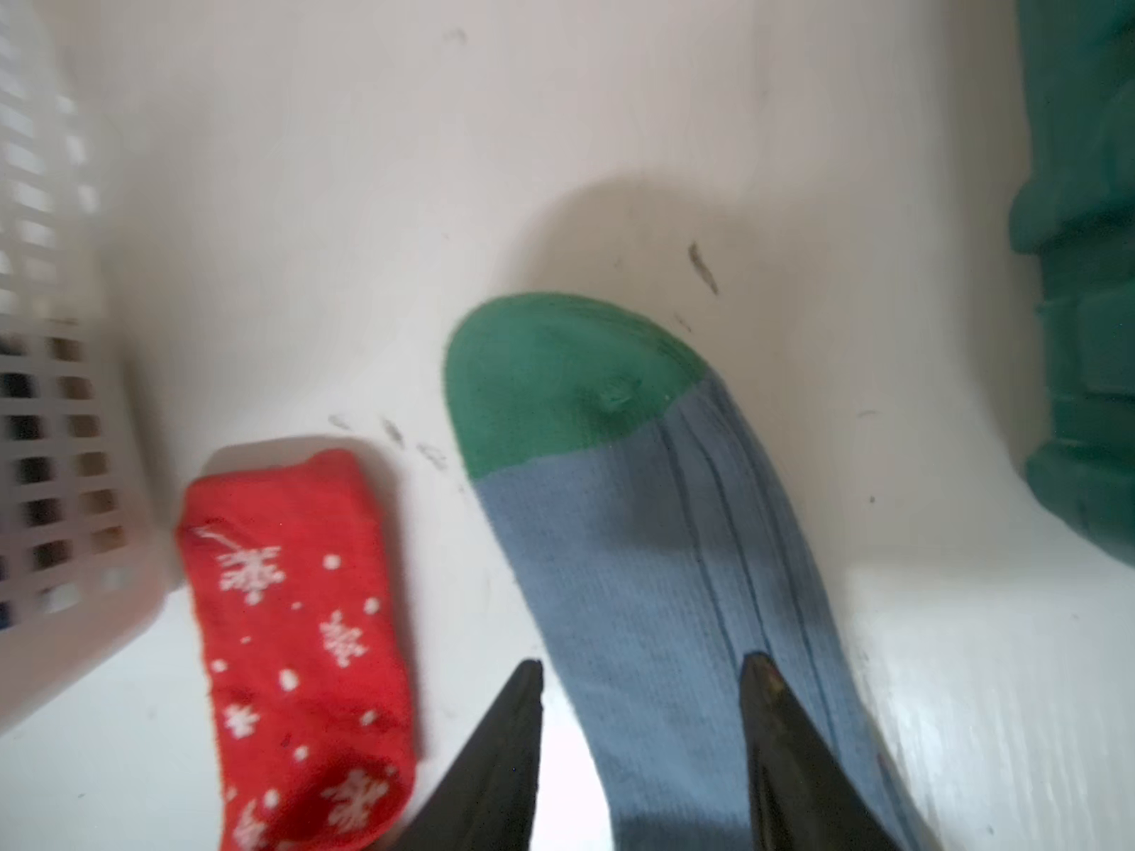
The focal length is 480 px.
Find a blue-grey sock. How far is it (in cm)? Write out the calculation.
Pixel: (642, 530)
Opposite edges: (544, 643), (803, 535)
Apparent size = √((803 - 544)² + (643 - 535)²) = 281 px
Real size ≈ 7.2 cm
Depth = focal length × real size / apparent size = 480 × 7.2 / 281 = 12.3 cm
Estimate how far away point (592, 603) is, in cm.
12.2
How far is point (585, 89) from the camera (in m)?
0.121
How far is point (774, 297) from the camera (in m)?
0.113
